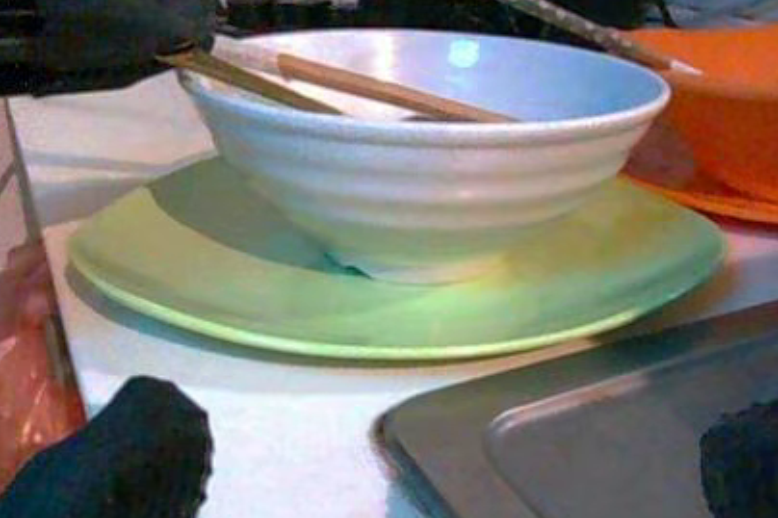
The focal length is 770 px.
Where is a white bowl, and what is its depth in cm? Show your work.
Position in the image: (405, 201)
Endpoints: (216, 143), (617, 170)
Size in the image = √((617 - 216)² + (170 - 143)²) = 402 px
Real size ≈ 11.9 cm
Depth = focal length · real size / size in the image = 770 · 11.9 / 402 = 22.8 cm
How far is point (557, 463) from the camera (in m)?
0.19
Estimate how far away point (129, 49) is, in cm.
21.2
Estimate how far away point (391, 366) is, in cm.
22.4
